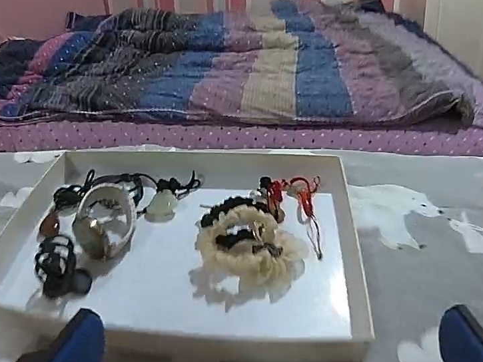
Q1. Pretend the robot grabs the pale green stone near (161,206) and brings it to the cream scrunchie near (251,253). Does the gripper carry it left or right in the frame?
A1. Right.

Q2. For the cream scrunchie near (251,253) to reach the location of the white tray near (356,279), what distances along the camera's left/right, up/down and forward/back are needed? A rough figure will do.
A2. 3 inches right, 1 inch down, 1 inch back.

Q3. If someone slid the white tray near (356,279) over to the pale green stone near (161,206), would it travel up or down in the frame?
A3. Up.

